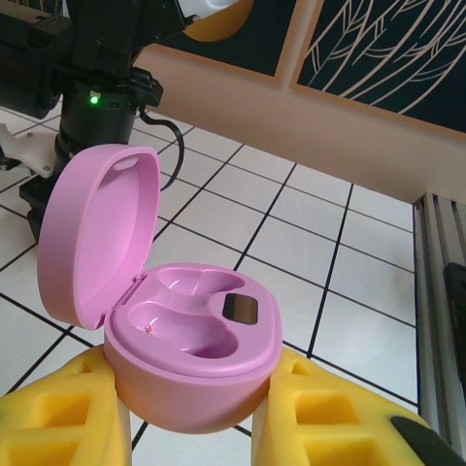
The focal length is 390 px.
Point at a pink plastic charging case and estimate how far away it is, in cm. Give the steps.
Location: (194, 364)
Edges: (58, 179), (250, 414)
Apparent span = √((250 - 58)² + (414 - 179)²) = 303 px
Actual span ≈ 5.9 cm
Depth = focal length · actual span / apparent span = 390 · 5.9 / 303 = 7.6 cm
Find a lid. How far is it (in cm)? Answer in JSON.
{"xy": [99, 222], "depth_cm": 9.8}
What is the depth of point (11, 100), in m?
0.273
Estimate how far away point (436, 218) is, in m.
0.605
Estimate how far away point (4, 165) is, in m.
0.352
